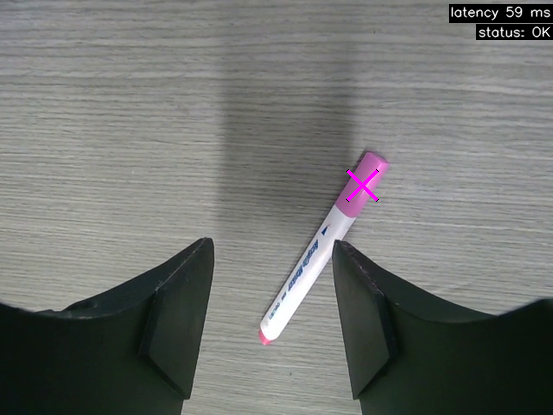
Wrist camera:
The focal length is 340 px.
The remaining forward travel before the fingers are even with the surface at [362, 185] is 2.6 cm.
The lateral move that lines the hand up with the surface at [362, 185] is 4.2 cm right.
